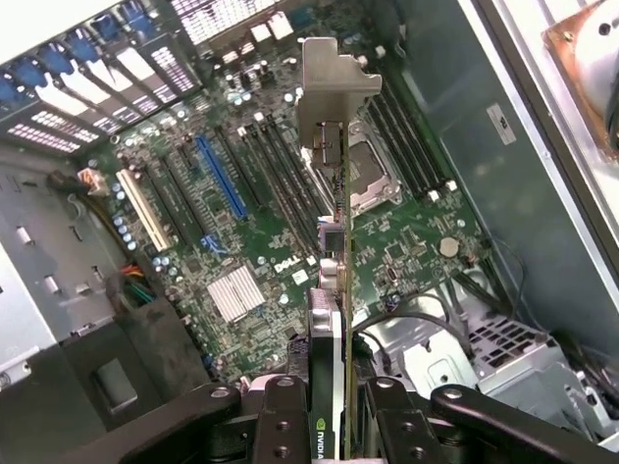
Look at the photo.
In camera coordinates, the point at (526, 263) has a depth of 349 millimeters.
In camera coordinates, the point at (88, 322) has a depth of 279 millimeters.
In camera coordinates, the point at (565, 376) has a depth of 271 millimeters.
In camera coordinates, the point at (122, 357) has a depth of 262 millimeters.
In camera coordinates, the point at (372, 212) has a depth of 392 millimeters.
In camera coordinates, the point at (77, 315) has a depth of 272 millimeters.
